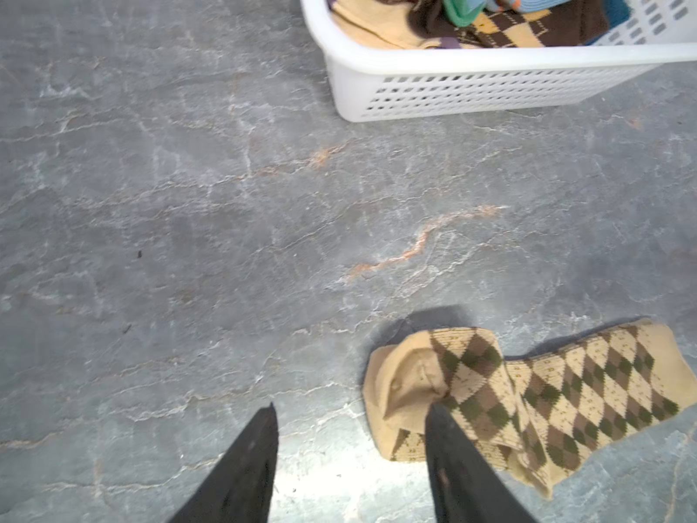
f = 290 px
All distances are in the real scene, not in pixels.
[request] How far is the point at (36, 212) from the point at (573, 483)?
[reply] 18.4 in
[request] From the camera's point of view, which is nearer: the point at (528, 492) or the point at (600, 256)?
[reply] the point at (528, 492)
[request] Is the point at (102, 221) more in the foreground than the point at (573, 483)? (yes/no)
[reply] yes
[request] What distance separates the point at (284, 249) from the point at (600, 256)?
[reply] 12.4 in
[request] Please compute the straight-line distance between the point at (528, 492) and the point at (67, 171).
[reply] 17.0 in
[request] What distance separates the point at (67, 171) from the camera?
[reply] 8.5 in
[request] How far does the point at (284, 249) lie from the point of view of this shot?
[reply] 9.4 in
